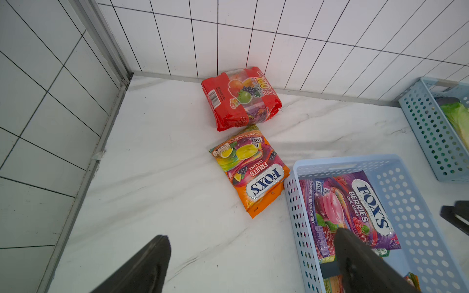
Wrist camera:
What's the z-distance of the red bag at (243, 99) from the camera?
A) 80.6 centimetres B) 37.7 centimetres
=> B
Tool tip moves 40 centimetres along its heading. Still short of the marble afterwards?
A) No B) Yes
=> A
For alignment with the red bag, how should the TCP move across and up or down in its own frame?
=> right by 0.5 centimetres, then up by 0.9 centimetres
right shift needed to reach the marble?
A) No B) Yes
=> A
